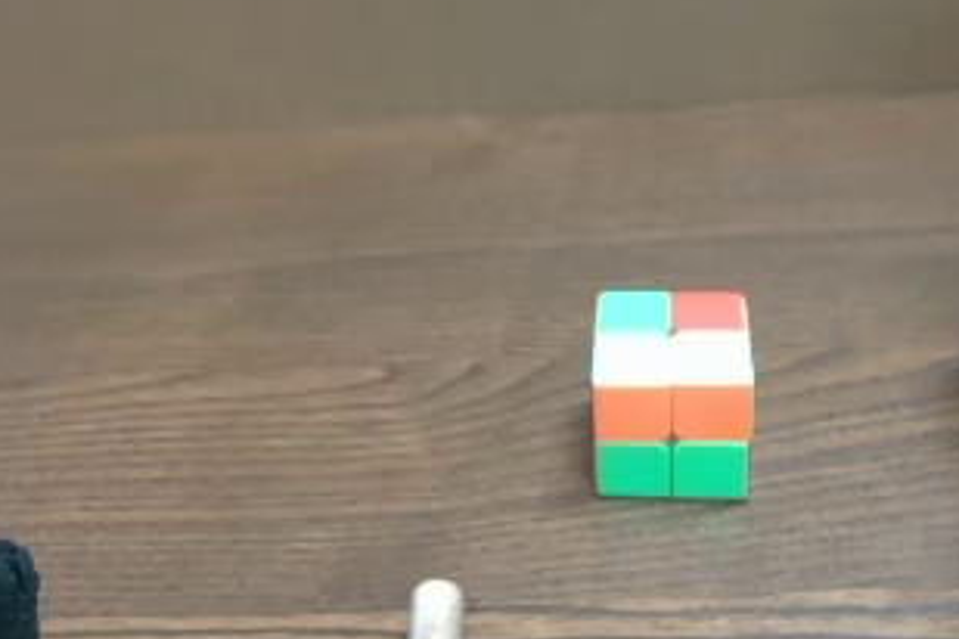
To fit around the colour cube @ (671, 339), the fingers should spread 4.8 cm.
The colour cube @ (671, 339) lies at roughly 32.0 cm from the camera.
